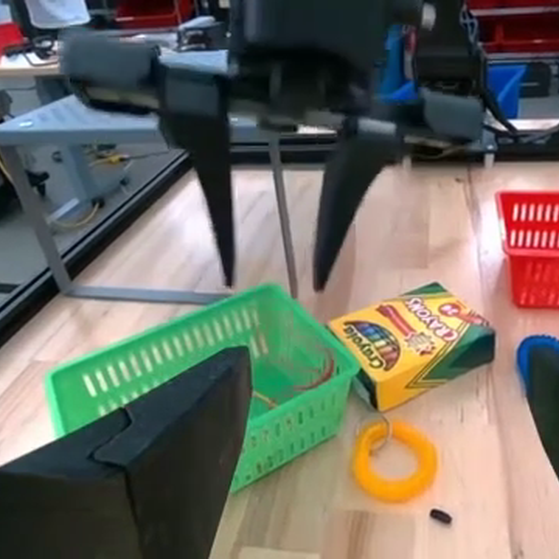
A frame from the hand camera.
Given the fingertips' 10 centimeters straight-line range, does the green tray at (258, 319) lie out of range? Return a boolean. True
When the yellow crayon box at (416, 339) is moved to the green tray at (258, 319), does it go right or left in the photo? Left
